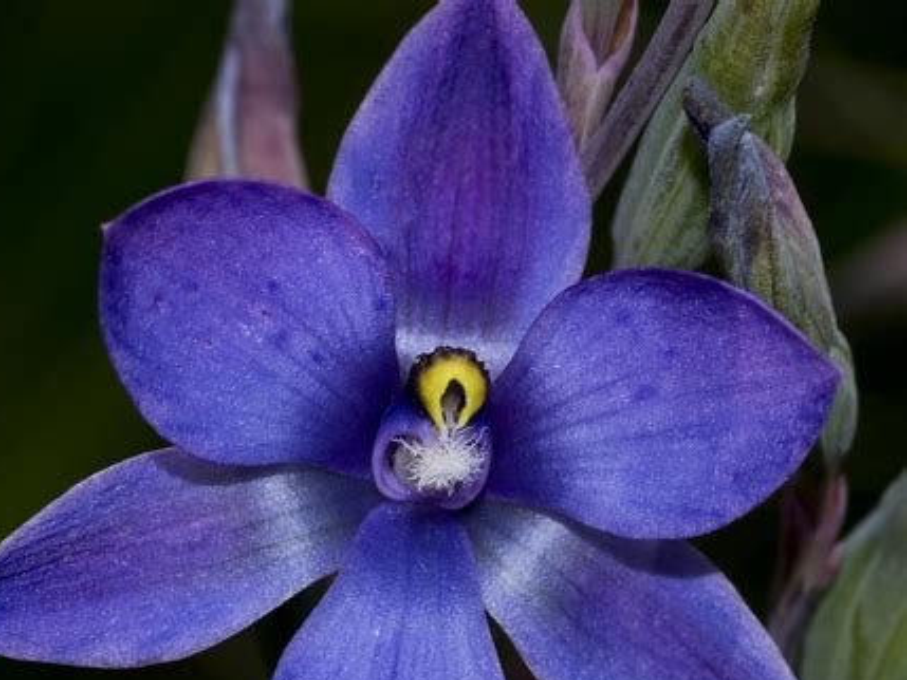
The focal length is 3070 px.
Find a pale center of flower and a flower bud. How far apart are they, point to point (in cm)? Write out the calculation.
Pale center of flower: pixel (436, 433), depth ≈ 11.9 cm
Flower bud: pixel (770, 246), depth ≈ 11.4 cm
Difference across the image ≈ 1.4 cm
Depth difference = 11.9 - 11.4 = 0.5 cm
Distance = √(difference across the image² + depth difference²) = √(1.4² + 0.5²) = 1.5 cm
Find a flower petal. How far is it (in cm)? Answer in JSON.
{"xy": [155, 560], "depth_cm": 11.5}
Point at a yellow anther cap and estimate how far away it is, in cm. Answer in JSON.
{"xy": [449, 385], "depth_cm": 11.9}
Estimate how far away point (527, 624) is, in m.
0.117
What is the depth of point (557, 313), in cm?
11.4
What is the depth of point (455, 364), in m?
0.119
